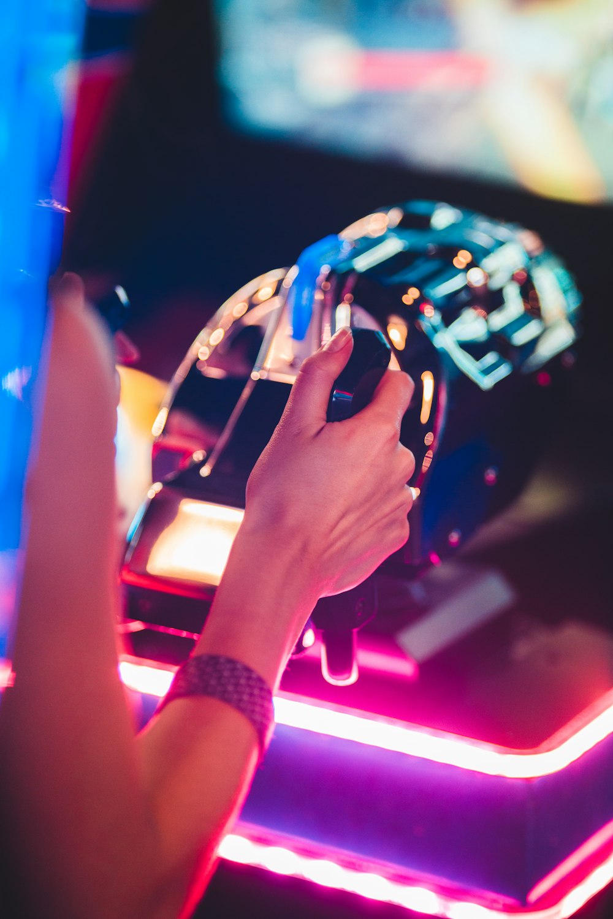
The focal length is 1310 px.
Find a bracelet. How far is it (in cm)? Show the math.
Position in the image: (227, 689)
Endpoints: (180, 666), (274, 714)
Apparent size = sqrt((274 - 180)^2 + (714 - 666)^2) = 106 px
Real size ≈ 5.8 cm
Depth = focal length * real size / apparent size = 1310 * 5.8 / 106 = 71.7 cm
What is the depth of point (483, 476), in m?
1.04
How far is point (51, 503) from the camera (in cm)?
68.8
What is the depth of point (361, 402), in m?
0.81
